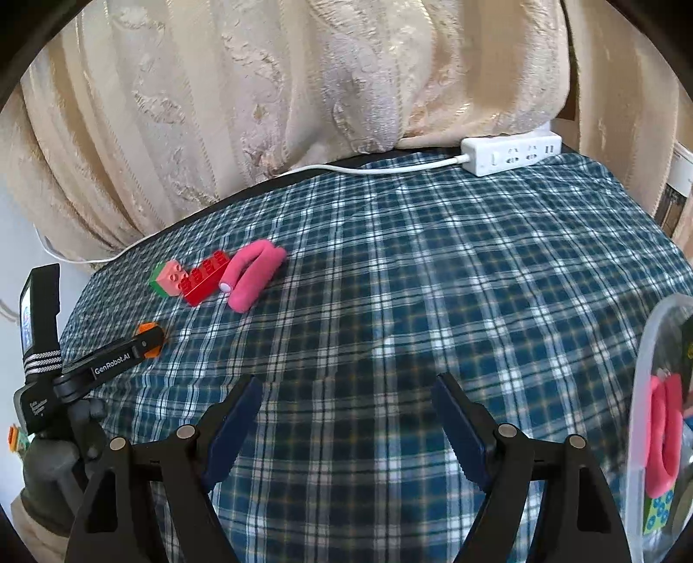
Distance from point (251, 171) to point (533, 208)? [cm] 40.6 centimetres.
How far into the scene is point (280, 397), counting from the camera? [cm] 16.3 centimetres.
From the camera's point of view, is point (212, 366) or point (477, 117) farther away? Point (477, 117).
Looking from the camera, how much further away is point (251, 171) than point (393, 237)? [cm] 14.6 centimetres.
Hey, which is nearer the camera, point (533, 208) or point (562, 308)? Point (562, 308).
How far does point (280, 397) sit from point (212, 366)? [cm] 7.6 centimetres.
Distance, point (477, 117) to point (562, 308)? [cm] 25.7 centimetres.
